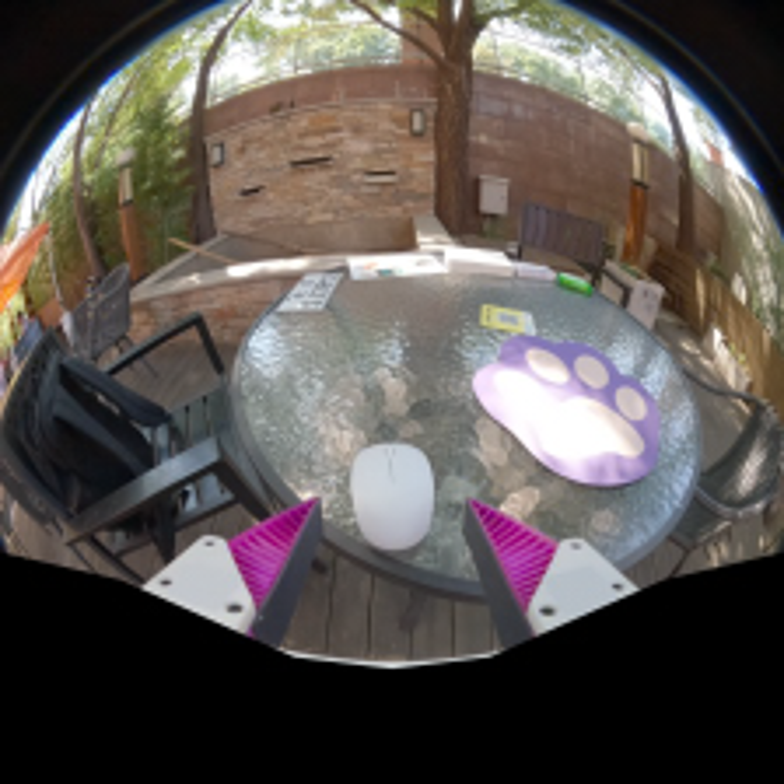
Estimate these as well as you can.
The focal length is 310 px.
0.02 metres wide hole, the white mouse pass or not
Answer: No
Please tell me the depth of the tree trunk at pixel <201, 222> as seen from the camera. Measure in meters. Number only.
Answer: 2.77
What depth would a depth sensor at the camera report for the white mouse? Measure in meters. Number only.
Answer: 0.20
